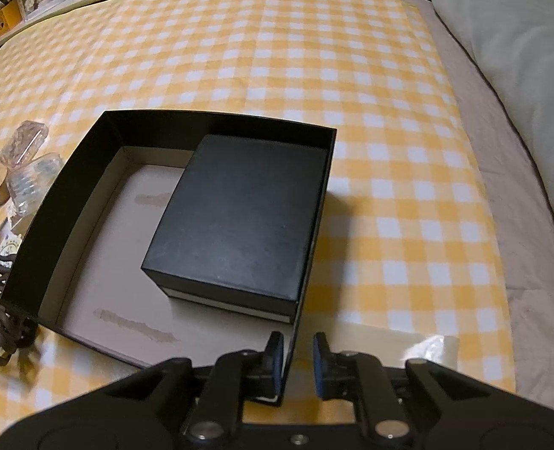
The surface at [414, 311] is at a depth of 8.1 inches.
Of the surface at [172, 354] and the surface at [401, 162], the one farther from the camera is the surface at [401, 162].
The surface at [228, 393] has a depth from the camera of 2.6 inches.
